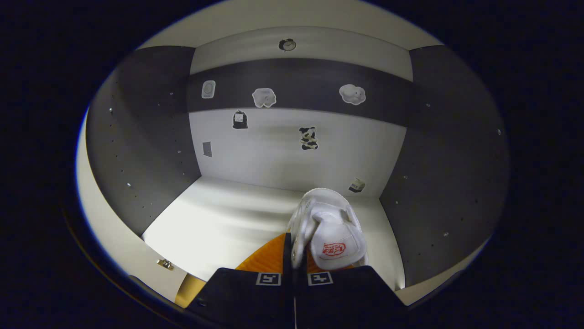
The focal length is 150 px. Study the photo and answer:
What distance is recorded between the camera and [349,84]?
21.1 cm

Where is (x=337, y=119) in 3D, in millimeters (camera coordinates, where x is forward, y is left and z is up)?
(250, -83, 103)

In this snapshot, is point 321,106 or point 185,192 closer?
point 321,106

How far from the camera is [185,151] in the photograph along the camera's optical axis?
0.295m

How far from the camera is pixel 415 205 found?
0.176m

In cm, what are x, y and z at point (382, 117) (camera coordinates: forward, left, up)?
(23.0, -17.3, 11.1)

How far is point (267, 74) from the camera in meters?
0.219

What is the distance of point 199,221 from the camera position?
0.229 metres

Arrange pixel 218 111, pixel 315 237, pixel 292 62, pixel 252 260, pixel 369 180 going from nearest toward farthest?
pixel 252 260, pixel 315 237, pixel 292 62, pixel 218 111, pixel 369 180

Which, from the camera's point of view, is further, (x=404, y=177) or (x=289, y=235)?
(x=404, y=177)

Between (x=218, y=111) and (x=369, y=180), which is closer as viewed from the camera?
(x=218, y=111)

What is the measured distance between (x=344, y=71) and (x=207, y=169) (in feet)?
1.374

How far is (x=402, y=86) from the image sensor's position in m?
0.183

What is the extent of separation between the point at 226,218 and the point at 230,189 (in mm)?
102

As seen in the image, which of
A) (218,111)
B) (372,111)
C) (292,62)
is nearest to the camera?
(292,62)

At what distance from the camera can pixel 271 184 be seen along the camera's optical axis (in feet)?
1.152

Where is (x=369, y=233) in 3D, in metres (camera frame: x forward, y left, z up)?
(0.228, -0.147, -0.144)

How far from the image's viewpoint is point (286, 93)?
238mm

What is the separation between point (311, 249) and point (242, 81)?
1.044 feet

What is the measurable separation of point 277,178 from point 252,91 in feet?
0.735

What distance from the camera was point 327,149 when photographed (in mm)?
284

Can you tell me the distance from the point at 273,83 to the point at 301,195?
0.278 meters

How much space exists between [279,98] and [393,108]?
0.224m
